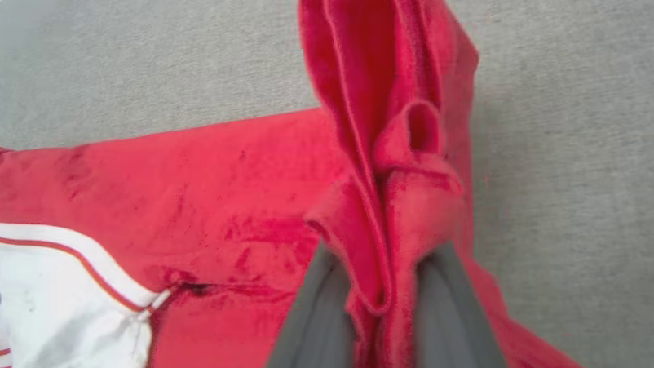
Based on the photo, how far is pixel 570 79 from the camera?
0.178 meters

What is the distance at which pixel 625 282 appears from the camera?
0.153 meters

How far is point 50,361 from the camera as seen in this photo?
0.260m

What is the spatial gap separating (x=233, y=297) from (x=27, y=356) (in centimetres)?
14.9

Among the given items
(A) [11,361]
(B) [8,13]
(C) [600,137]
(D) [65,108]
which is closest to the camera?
(C) [600,137]

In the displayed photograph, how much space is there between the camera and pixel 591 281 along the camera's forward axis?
15.9 cm

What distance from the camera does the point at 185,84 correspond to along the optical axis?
29.5 cm

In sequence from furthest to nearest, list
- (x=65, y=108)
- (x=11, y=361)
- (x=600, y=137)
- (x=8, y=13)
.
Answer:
1. (x=8, y=13)
2. (x=65, y=108)
3. (x=11, y=361)
4. (x=600, y=137)

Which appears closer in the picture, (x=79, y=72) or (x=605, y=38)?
(x=605, y=38)

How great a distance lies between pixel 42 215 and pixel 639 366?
339 mm

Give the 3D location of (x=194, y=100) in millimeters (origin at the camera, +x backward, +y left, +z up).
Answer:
(-285, 91, 58)

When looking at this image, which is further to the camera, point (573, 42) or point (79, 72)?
point (79, 72)

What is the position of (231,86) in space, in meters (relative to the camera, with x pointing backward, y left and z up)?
(-0.273, 0.063, 0.066)

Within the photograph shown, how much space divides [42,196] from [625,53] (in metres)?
0.355

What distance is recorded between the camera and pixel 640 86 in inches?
6.43

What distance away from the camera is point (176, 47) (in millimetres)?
316

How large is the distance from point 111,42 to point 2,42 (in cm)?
21.8

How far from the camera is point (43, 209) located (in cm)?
28.0

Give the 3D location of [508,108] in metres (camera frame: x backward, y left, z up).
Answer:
(-0.188, -0.091, 0.038)

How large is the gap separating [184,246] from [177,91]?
0.120 m

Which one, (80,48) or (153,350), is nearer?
(153,350)

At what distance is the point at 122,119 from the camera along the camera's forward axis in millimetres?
312

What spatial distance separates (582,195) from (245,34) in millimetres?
239
